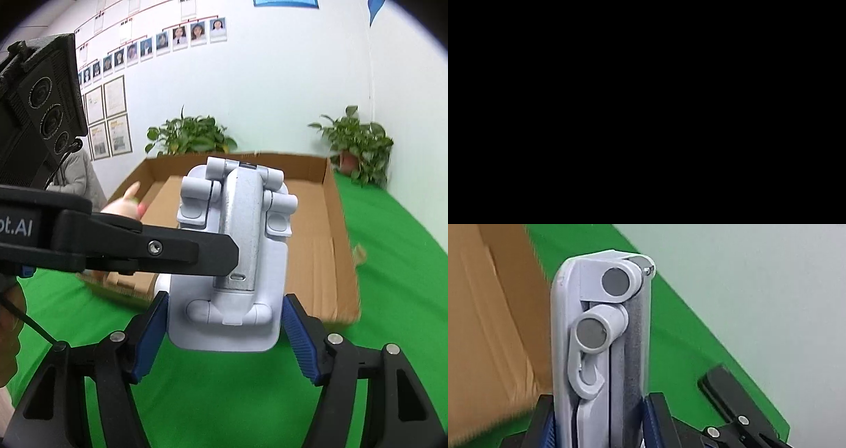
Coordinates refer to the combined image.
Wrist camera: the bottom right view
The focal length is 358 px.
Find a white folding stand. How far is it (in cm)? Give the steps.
Position in the image: (598, 360)
Edges: (554, 383), (646, 388)
Apparent size = sqrt((646 - 554)**2 + (388 - 383)**2) = 92 px
Real size ~ 3.1 cm
Depth = focal length * real size / apparent size = 358 * 3.1 / 92 = 12.1 cm
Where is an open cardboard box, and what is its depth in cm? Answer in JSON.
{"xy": [482, 233], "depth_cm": 40.6}
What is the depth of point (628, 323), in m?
0.115
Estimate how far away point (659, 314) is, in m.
0.667
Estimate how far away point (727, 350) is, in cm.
71.7
